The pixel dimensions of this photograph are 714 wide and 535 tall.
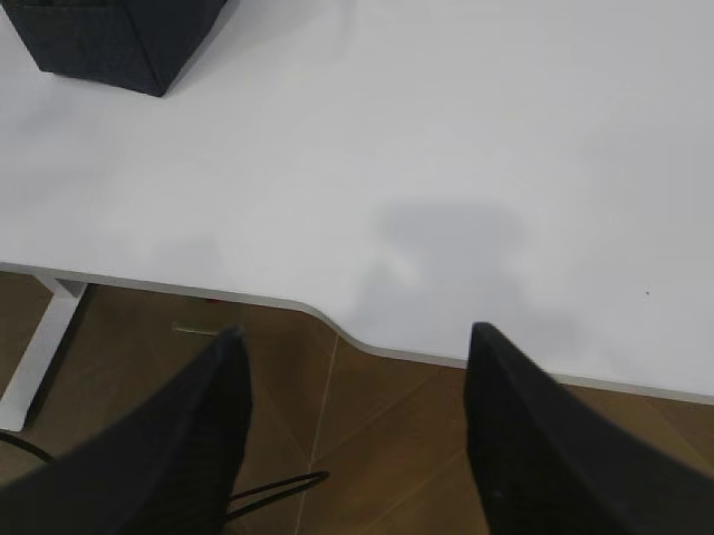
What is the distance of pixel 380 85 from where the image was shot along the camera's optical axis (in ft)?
1.577

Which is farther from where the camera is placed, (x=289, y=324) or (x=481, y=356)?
(x=289, y=324)

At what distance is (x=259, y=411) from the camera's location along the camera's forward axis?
1195 mm

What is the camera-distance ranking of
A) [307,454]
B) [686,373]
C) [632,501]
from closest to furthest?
1. [632,501]
2. [686,373]
3. [307,454]

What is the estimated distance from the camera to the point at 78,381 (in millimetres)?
1230

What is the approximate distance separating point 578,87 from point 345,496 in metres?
0.941

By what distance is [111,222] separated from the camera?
419mm

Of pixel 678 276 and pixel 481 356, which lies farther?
pixel 678 276

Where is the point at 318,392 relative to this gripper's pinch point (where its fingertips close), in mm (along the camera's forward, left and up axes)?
(1093, 89, -298)

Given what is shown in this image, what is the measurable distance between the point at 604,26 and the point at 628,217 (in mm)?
213

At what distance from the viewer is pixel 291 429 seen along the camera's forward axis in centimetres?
117.4

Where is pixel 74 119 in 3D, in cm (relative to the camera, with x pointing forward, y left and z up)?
(47.6, 24.6, 11.0)

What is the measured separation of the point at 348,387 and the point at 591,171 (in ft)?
3.017

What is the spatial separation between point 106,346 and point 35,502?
1.344 metres

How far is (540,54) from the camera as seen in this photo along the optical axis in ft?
1.612

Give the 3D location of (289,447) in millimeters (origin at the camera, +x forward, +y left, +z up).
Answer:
(1156, 147, -422)

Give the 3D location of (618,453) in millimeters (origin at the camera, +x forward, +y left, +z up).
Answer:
(72, -34, -27)

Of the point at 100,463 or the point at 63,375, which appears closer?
the point at 100,463

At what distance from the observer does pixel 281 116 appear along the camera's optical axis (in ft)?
1.532

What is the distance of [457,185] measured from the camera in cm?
42.1

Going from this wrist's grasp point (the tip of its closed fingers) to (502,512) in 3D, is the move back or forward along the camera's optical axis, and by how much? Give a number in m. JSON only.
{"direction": "back", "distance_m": 0.026}

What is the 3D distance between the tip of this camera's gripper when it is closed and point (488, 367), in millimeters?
33

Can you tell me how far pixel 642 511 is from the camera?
0.058m

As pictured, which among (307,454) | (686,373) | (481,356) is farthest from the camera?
(307,454)

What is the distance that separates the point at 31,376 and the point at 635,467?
54.58 inches

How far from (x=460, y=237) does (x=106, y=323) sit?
114.2 centimetres

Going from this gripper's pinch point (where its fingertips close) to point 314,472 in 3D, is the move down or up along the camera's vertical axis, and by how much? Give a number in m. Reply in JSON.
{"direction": "down", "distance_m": 0.442}
